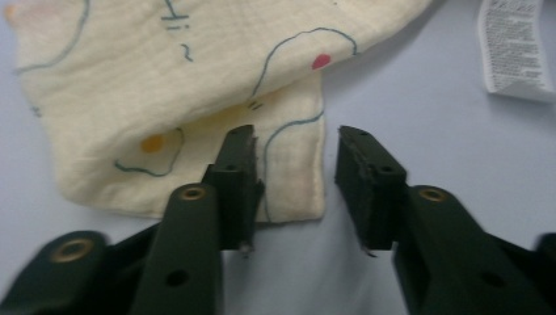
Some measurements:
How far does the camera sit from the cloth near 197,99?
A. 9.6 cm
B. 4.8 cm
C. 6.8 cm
A
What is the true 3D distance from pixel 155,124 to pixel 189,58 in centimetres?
2.7 cm.
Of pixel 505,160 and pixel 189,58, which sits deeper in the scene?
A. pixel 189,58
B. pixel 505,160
B
